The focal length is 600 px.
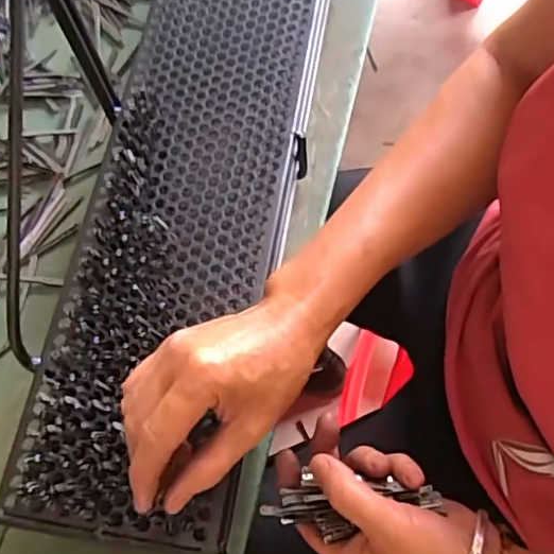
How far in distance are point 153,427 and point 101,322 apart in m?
0.138

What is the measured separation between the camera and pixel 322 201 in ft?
1.712

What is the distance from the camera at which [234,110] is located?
478mm

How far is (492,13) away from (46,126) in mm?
1155

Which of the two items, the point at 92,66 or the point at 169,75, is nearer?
the point at 92,66

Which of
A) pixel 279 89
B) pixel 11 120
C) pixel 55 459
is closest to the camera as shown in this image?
pixel 55 459

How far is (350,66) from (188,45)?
160mm

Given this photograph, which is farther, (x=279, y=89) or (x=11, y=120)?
(x=11, y=120)

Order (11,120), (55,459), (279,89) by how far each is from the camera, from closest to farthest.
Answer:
1. (55,459)
2. (279,89)
3. (11,120)

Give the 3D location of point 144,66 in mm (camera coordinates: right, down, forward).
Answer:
(-109, -174, 501)

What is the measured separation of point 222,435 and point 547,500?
22.7cm

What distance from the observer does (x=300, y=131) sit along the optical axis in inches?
18.87

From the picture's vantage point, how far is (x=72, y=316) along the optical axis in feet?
1.352

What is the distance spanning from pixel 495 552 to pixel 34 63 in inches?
22.42

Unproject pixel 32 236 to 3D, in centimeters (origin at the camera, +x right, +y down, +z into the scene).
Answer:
(-21.1, -3.5, 52.6)

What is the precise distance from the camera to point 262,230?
0.443 m

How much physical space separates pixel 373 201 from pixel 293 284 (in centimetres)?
7.5

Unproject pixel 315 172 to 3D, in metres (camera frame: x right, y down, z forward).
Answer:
(0.035, -0.092, 0.529)

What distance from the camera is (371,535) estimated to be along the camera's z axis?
32.1 cm

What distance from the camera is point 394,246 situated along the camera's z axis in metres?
0.353

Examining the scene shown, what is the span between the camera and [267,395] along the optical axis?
1.032 ft

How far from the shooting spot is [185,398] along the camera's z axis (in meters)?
0.293
